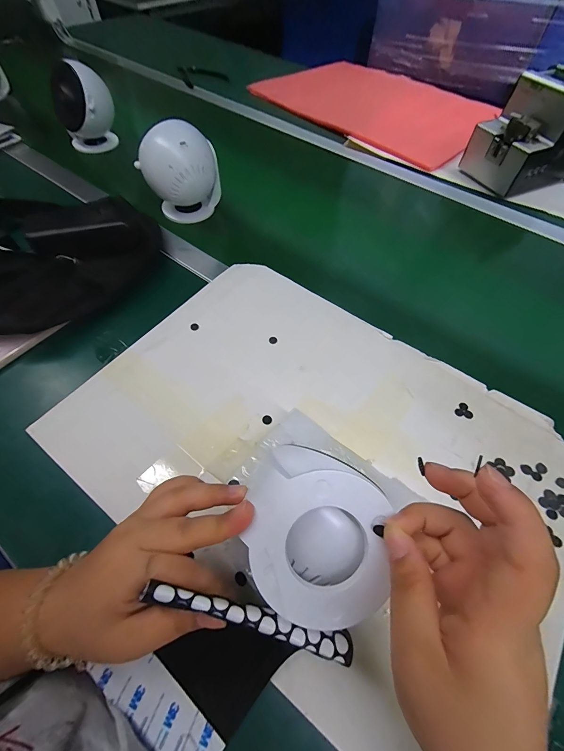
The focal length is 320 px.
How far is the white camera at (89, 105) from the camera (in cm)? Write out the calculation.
Endpoints: (75, 59), (92, 154)
True span: about 17.9 cm
Span in pixels = sqrt((92 - 75)^2 + (154 - 59)^2) = 97 px
Depth = focal length * true span / span in pixels = 320 * 17.9 / 97 = 59.1 cm
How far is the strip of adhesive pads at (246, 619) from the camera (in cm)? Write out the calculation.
Endpoints: (146, 585), (353, 651)
True span: about 11.7 cm
Span in pixels = sqrt((353 - 146)^2 + (651 - 585)^2) = 217 px
Depth = focal length * true span / span in pixels = 320 * 11.7 / 217 = 17.3 cm
